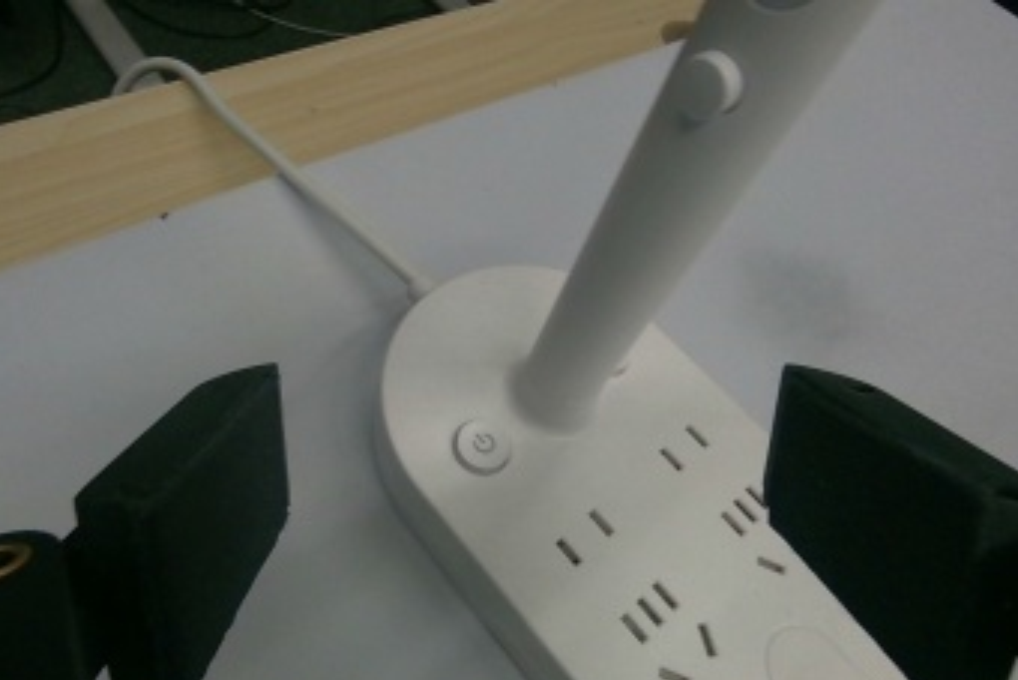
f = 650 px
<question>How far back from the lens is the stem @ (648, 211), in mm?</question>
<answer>About 120 mm from the camera.</answer>
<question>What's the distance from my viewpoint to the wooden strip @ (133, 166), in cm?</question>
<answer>I'd estimate 27.5 cm.</answer>
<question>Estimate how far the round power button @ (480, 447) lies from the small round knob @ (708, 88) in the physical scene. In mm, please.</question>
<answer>The distance is about 108 mm.</answer>
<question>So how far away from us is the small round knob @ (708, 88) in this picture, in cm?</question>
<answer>About 9.7 cm.</answer>
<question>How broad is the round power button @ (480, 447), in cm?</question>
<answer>The round power button @ (480, 447): about 1.5 cm.</answer>
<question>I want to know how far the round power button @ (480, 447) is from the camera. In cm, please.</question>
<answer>Depth: 17.7 cm.</answer>
